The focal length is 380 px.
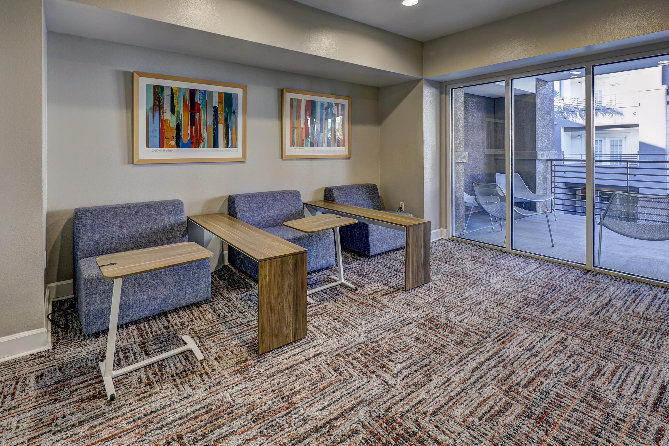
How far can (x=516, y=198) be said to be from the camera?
11.5 feet

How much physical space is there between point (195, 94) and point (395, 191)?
227 centimetres

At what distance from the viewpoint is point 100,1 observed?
6.57 ft

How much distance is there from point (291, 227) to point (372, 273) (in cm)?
90

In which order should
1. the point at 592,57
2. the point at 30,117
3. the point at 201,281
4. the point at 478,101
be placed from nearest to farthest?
the point at 30,117
the point at 201,281
the point at 592,57
the point at 478,101

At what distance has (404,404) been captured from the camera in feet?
4.92

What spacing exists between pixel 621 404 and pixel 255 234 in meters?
1.99

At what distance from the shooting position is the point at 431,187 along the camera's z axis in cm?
396

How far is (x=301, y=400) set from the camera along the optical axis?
1.53 metres

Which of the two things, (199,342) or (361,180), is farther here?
(361,180)

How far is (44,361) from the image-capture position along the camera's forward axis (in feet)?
5.90

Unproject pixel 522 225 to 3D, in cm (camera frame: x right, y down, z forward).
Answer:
(176, 2, 352)

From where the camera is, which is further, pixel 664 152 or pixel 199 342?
pixel 664 152

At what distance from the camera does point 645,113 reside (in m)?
2.67

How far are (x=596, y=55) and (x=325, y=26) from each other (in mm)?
2067

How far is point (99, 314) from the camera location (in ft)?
6.72

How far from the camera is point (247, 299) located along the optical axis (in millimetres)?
2557

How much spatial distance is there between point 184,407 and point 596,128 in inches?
130

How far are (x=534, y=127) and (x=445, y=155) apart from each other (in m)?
0.93

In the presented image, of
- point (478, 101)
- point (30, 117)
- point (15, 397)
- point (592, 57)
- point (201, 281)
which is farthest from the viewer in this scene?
point (478, 101)

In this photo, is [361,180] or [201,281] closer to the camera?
[201,281]

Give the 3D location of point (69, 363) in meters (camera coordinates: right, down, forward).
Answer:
(-1.26, 0.66, 1.78)

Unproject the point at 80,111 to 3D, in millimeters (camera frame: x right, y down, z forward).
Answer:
(-1691, -744, 2508)
